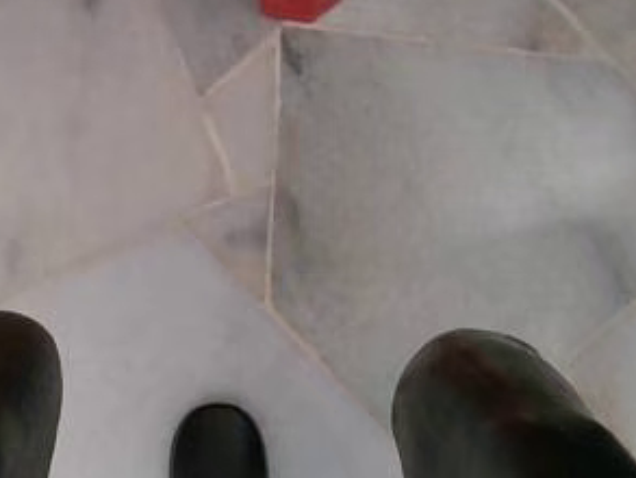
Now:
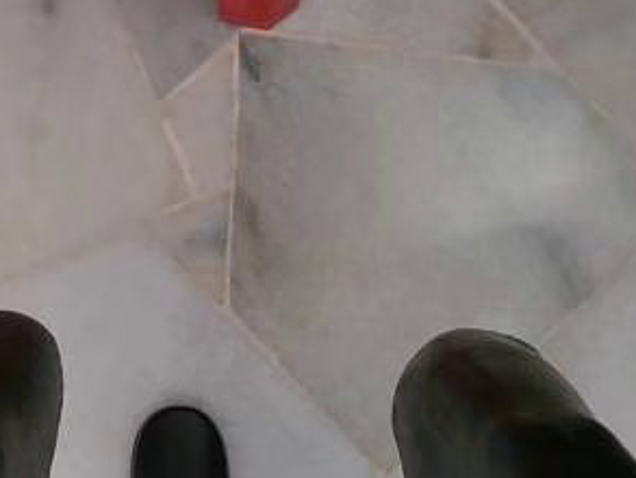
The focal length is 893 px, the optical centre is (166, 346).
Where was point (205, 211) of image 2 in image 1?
[245, 207]
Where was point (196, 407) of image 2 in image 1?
[235, 404]
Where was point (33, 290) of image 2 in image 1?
[72, 286]
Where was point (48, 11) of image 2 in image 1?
[90, 7]
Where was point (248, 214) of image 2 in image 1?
[289, 209]
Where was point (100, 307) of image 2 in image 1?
[140, 303]
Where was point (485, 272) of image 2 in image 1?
[531, 269]
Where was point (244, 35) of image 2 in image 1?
[286, 29]
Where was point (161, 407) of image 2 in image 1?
[201, 404]
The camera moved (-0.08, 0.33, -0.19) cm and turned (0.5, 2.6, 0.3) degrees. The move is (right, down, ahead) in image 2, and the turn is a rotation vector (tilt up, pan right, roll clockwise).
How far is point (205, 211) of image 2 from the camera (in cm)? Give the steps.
Same point in image 1: (245, 207)
Lens distortion: small
With the camera's turn undone = (245, 207) rotated by (-0.5, -2.6, -0.3) degrees = (204, 215)
Shift in y = 215 − 211 = 4 px, too small to triangulate
Depth by eye ≈ 67.4 cm
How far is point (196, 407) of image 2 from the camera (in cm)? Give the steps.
Same point in image 1: (235, 404)
Lens distortion: small
With the camera's turn undone = (235, 404) rotated by (-0.5, -2.6, -0.3) degrees = (195, 411)
Shift in y = 411 − 407 = 4 px, too small to triangulate
Depth by eye ≈ 66.5 cm
